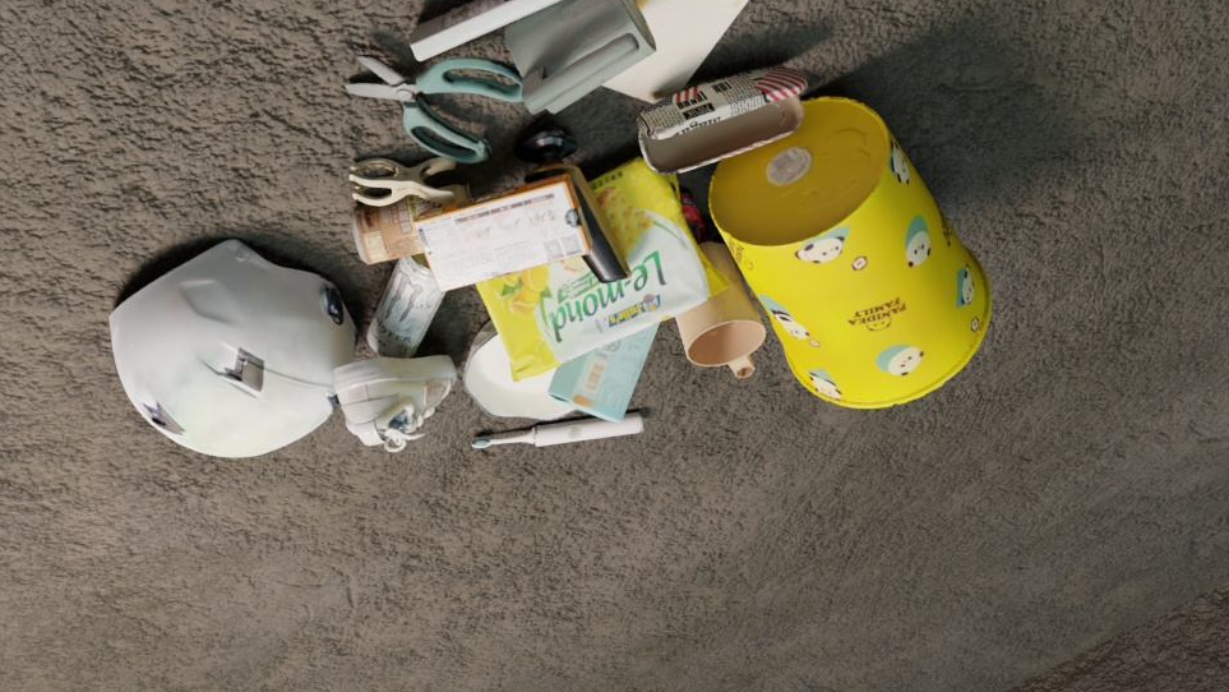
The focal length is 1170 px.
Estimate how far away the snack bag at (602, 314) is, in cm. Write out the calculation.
Edges: (488, 316), (686, 222)
Actual size parallel to the image plane ≈ 22.0 cm
Apparent size = sqrt((686 - 488)^2 + (316 - 222)^2) = 219 px
Distance = focal length * actual size / apparent size = 1170 * 22.0 / 219 = 117.5 cm
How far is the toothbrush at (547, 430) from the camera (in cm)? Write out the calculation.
Edges: (471, 445), (644, 422)
Actual size parallel to the image plane ≈ 22.2 cm
Apparent size = sqrt((644 - 471)^2 + (445 - 422)^2) = 175 px
Distance = focal length * actual size / apparent size = 1170 * 22.2 / 175 = 148.4 cm
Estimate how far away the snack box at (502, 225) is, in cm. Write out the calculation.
Edges: (425, 256), (579, 210)
Actual size parallel to the image plane ≈ 14.9 cm
Apparent size = sqrt((579 - 425)^2 + (256 - 210)^2) = 161 px
Distance = focal length * actual size / apparent size = 1170 * 14.9 / 161 = 108.3 cm
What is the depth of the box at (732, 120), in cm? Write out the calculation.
Edges: (638, 143), (807, 86)
Actual size parallel to the image plane ≈ 16.5 cm
Apparent size = sqrt((807 - 638)^2 + (143 - 86)^2) = 178 px
Distance = focal length * actual size / apparent size = 1170 * 16.5 / 178 = 108.5 cm
